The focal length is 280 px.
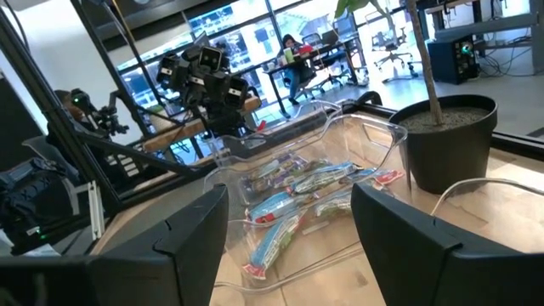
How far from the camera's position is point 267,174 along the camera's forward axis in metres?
0.580

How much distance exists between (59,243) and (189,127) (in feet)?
3.497

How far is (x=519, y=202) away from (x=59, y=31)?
479.2 centimetres

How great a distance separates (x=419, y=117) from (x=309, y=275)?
10.31 inches

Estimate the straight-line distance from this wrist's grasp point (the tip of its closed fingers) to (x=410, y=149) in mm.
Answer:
283

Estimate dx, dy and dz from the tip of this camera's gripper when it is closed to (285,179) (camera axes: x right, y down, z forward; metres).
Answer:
(0.017, 0.036, 0.414)

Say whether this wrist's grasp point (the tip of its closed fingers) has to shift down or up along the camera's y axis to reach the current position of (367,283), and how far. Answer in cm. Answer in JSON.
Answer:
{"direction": "down", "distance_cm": 11.6}

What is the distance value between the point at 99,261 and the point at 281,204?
1.267 ft

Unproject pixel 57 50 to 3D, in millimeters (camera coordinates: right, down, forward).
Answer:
(-2831, -1330, 3632)

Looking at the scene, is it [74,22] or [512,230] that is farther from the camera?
[74,22]

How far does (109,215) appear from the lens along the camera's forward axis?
0.717m

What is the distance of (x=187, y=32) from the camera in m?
4.819

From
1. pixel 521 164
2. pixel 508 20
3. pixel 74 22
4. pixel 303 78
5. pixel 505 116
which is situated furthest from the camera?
pixel 303 78

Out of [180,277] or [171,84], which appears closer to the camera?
[180,277]

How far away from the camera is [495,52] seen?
3332 mm

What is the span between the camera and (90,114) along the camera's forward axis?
6.316ft

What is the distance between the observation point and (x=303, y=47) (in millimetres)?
4443

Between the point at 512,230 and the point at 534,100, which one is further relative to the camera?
the point at 534,100

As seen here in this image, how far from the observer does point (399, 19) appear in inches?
172.17

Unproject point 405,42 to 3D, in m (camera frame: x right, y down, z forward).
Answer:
(2.169, -1.753, 4.427)

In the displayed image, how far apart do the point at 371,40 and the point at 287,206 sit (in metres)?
4.934

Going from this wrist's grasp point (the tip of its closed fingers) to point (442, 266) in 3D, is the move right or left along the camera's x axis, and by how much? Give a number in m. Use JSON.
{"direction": "right", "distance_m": 0.026}

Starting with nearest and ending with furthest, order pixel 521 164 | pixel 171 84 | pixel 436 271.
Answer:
1. pixel 436 271
2. pixel 521 164
3. pixel 171 84

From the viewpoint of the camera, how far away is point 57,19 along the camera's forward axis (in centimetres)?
359.9

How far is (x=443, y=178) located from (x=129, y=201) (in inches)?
28.34

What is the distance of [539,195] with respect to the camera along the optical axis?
0.981ft

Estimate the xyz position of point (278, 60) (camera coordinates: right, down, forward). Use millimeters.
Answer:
(126, -1458, 4480)
